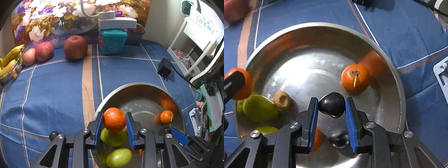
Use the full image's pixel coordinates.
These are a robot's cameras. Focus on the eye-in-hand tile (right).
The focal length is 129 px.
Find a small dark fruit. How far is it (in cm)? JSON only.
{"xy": [332, 105], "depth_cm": 11.6}
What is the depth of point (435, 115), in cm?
14.4
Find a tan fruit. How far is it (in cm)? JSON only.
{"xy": [282, 100], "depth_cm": 15.7}
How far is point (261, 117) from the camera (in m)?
0.145
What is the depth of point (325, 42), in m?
0.188
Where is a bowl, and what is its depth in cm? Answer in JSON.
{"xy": [385, 58], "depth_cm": 15.0}
